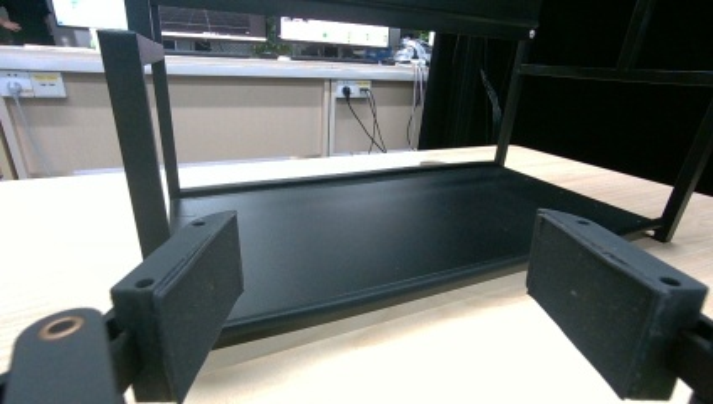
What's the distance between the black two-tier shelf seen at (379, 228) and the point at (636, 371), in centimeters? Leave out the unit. 18.9
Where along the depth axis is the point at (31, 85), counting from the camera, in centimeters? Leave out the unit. 113.1
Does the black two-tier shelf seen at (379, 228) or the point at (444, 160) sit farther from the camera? point at (444, 160)
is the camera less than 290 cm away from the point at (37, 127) Yes.
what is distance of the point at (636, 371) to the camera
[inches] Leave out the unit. 2.7
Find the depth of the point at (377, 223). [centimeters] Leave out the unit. 26.3
